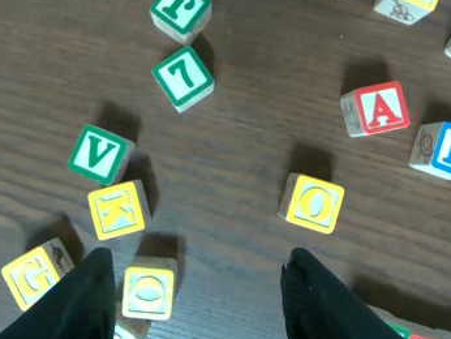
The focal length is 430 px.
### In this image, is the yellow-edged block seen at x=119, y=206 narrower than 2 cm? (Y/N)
N.

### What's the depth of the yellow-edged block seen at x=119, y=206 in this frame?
Roughly 26.0 cm from the viewpoint.

